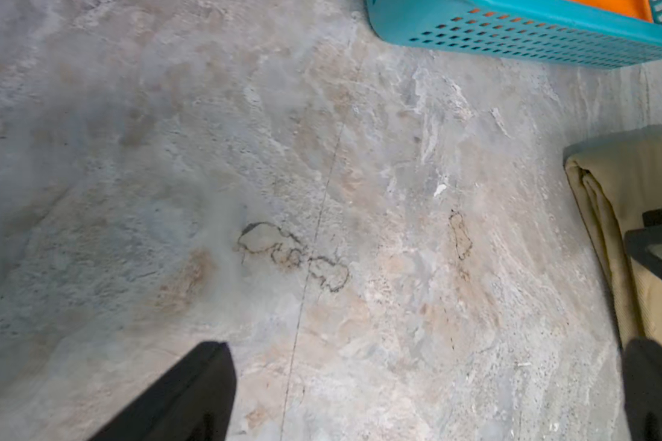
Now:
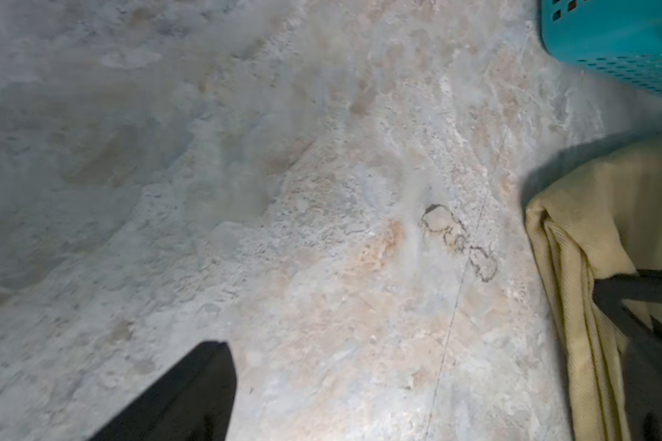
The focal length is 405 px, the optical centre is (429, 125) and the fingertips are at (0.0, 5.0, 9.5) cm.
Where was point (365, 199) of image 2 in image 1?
[153, 237]
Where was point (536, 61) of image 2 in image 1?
[370, 50]
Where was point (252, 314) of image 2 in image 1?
out of view
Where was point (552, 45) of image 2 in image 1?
[382, 31]
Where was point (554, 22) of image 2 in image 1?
[374, 7]
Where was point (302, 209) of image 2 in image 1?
[62, 266]
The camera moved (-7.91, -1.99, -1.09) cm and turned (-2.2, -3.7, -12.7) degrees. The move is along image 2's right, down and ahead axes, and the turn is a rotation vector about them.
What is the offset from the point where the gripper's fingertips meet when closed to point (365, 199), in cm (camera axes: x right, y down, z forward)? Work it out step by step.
In image 1: (153, 237)
Lens distortion: small
Corrected for the turn = (153, 237) rotated by (2.2, 3.7, 12.7) degrees = (176, 159)
Parallax in x = 176 - 365 = -189 px
Pixels from centre = 176 - 429 = -253 px
Depth = (focal length × move right - pixels from centre × move ahead) / parallax = (405 × (-7.91) - (-253) × (-1.09)) / (-189) = (-3203.55 - 275.77) / (-189) = -3479.32 / (-189) = 18.4 cm
Right of the camera ≈ -2.9 cm
Down from the camera ≈ 3.2 cm
Offset = (right, down, depth) - fingertips = (-2.9, 3.2, 18.4) - (0.0, 5.0, 9.5) = (-2.9, -1.8, 8.9) cm
Would closing now pinch that exact spot? no
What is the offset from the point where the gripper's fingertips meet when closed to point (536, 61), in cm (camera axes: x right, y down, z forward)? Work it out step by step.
In image 1: (370, 50)
Lens distortion: small
Corrected for the turn = (370, 50) rotated by (2.2, 3.7, 12.7) degrees = (416, 26)
Parallax in x = 416 - 536 = -120 px
Pixels from centre = 416 - 429 = -13 px
Depth = (focal length × move right - pixels from centre × move ahead) / parallax = (405 × (-7.91) - (-13) × (-1.09)) / (-120) = (-3203.55 - 14.17) / (-120) = -3217.72 / (-120) = 26.8 cm
Right of the camera ≈ 7.1 cm
Down from the camera ≈ -4.0 cm
Offset = (right, down, depth) - fingertips = (7.1, -4.0, 26.8) - (0.0, 5.0, 9.5) = (7.1, -9.0, 17.3) cm
Would closing now pinch that exact spot? no
